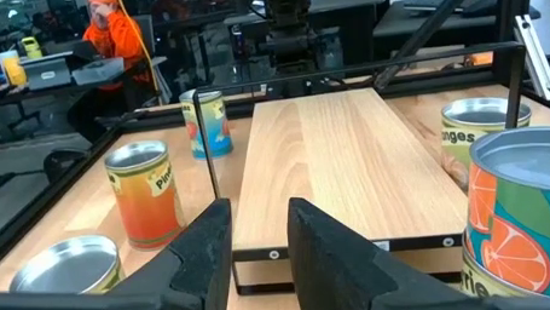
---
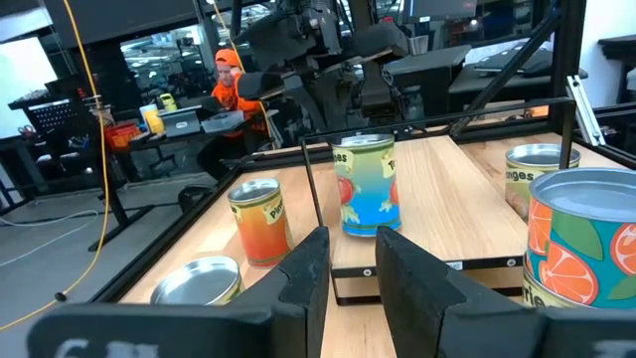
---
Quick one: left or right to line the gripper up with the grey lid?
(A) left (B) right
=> B
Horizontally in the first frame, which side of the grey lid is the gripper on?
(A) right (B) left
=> B
